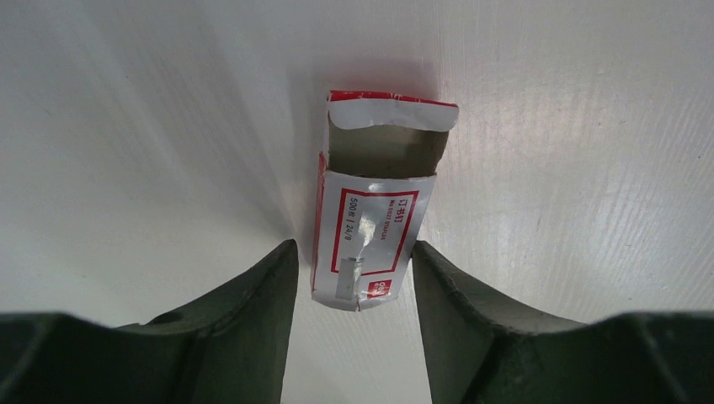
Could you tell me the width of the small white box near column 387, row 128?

3.9 centimeters

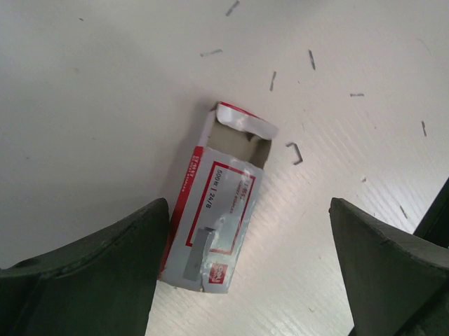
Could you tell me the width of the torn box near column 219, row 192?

3.8 centimeters

